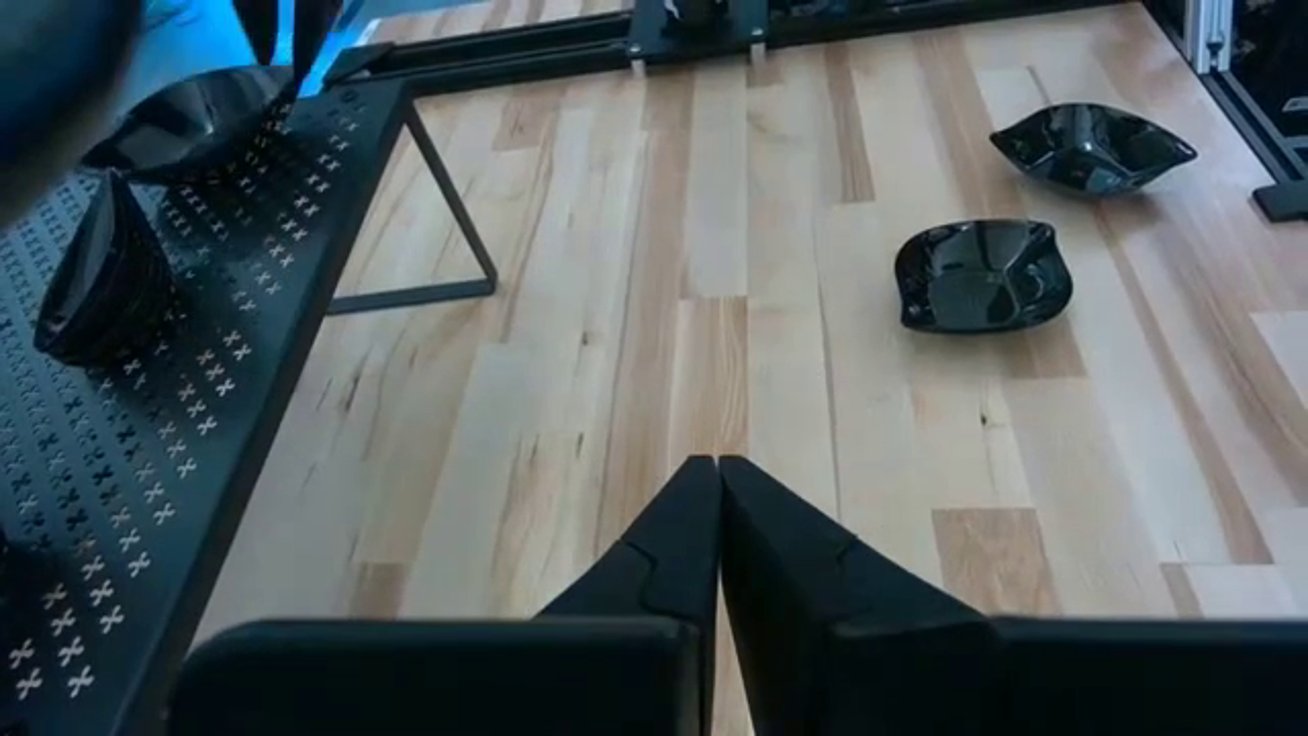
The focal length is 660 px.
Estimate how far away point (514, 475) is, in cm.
37.1
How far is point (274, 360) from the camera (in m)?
0.235
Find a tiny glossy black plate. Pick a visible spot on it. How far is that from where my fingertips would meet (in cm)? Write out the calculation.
Where the fingertips would meet: pixel (719, 490), depth ≈ 11.0 cm
Tiny glossy black plate: pixel (984, 277), depth ≈ 36.8 cm
Forward = object depth − fingertip depth = 36.8 − 11.0 = 25.8 cm
Right of the fingertips ≈ 17.2 cm
Down from the fingertips ≈ -7.4 cm
Straight-line distance = √(forward² + right² + down²) = √(25.8² + 17.2² + (-7.4)²) = 31.9 cm
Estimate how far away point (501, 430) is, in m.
0.391
